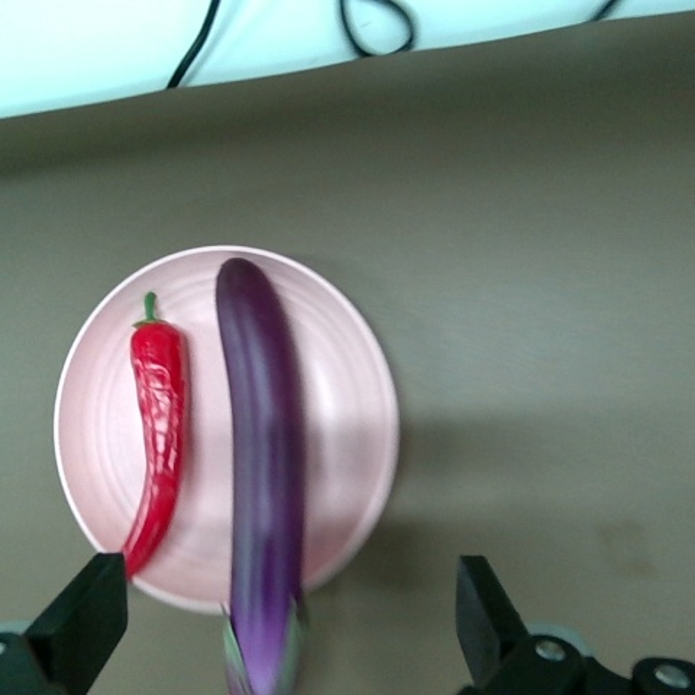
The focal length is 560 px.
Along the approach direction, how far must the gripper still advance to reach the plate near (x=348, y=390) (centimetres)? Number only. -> 14.9
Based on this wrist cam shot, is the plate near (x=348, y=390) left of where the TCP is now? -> Nope
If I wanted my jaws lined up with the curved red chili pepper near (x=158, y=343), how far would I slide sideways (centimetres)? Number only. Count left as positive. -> 8.5
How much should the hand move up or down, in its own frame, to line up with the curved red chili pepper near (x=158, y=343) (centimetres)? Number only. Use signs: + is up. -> 5.4
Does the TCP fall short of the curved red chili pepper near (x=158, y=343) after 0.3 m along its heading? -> Nope
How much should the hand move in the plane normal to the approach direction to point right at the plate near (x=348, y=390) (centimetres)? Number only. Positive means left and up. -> [-2.1, 2.9]
